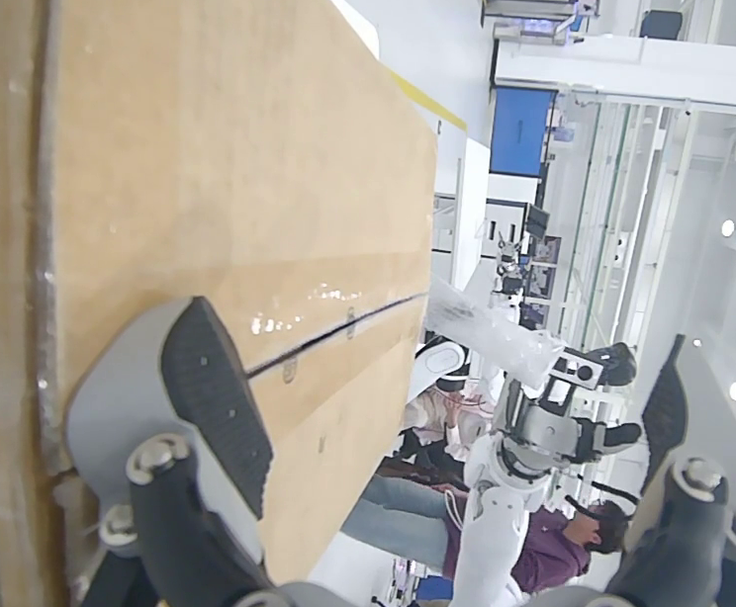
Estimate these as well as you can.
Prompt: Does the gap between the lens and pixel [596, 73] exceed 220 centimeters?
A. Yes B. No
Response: A. Yes

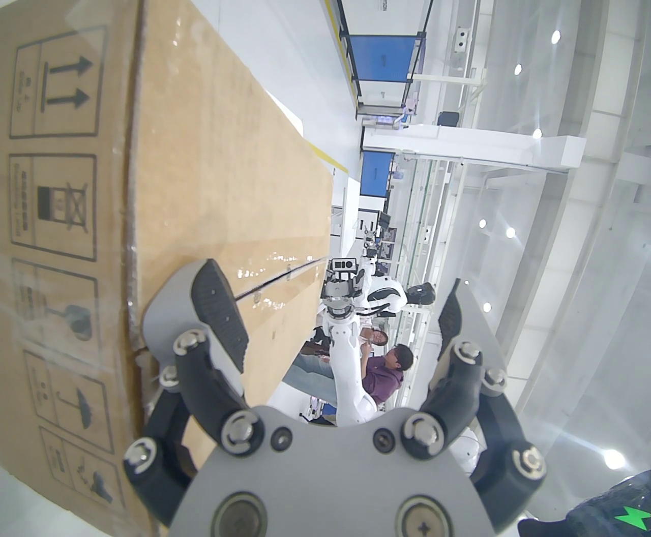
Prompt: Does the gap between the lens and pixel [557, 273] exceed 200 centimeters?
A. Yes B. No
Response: A. Yes

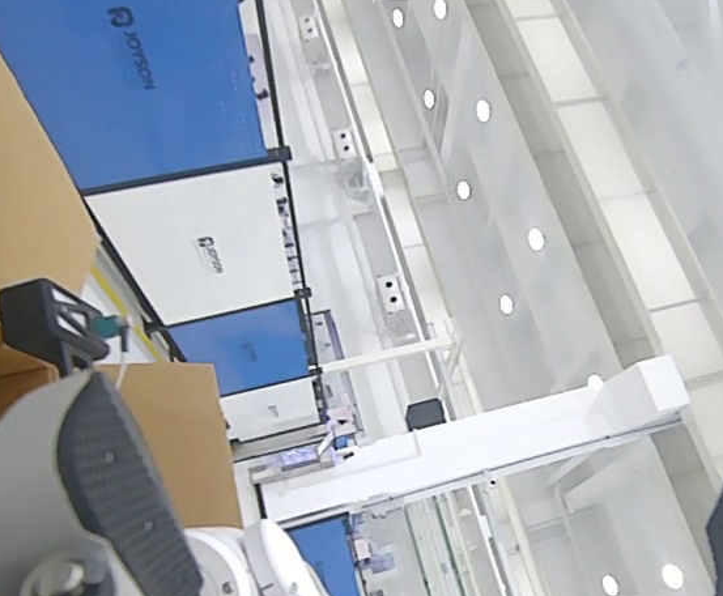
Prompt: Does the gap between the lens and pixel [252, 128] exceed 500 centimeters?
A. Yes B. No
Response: B. No

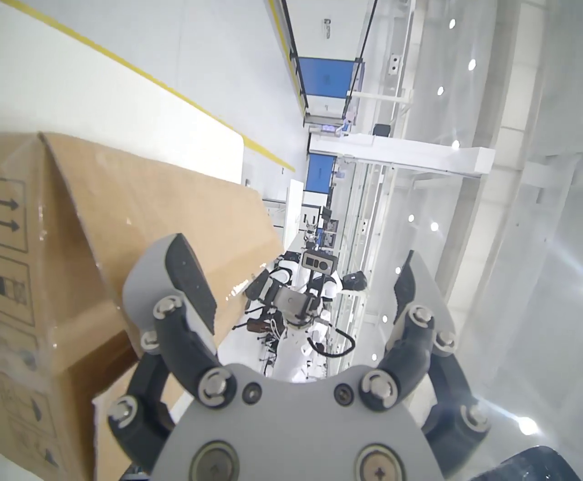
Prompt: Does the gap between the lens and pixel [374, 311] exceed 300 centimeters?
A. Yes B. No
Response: A. Yes

